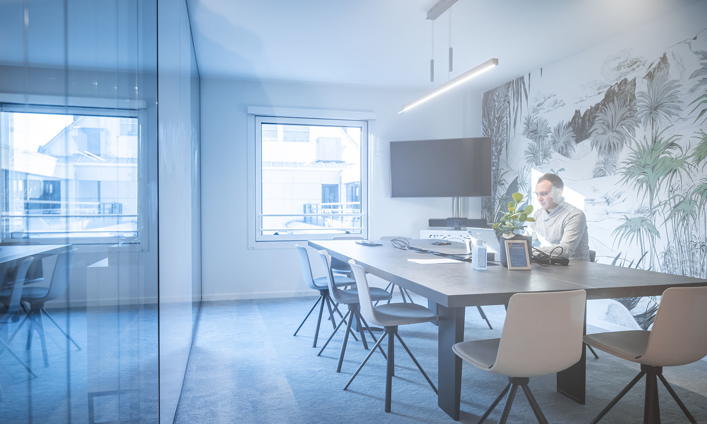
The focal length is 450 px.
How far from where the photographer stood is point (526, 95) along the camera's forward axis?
6.07 meters

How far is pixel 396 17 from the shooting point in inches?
167

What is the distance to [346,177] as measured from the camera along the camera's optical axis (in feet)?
22.3

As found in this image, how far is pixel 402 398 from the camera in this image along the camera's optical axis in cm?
288

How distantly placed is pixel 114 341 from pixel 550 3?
13.9 feet

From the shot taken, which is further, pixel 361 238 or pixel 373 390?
pixel 361 238

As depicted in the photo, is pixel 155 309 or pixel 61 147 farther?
pixel 155 309

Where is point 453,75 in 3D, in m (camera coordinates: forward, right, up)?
(6.04, 1.35, 1.82)

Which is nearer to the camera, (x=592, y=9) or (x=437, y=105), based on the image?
(x=592, y=9)

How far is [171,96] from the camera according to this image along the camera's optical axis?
261 cm

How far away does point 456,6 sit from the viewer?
3.98 m

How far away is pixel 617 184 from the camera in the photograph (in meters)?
4.75

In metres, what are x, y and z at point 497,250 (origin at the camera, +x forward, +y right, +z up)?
(3.48, 1.11, -0.30)

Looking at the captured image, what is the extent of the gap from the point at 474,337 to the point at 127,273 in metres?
3.50

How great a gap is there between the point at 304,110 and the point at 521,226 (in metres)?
4.15

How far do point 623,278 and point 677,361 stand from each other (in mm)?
515

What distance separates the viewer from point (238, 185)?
6.18 metres

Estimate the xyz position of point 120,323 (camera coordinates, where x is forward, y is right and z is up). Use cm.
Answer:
(134, -70, -34)

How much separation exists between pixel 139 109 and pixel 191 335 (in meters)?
2.84

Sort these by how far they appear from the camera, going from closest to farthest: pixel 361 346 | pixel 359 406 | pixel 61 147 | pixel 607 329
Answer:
pixel 61 147 → pixel 359 406 → pixel 361 346 → pixel 607 329

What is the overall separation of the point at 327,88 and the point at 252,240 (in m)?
2.43

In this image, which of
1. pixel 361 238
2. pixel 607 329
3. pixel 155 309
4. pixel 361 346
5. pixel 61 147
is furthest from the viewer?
pixel 361 238

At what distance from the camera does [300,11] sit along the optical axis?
411cm
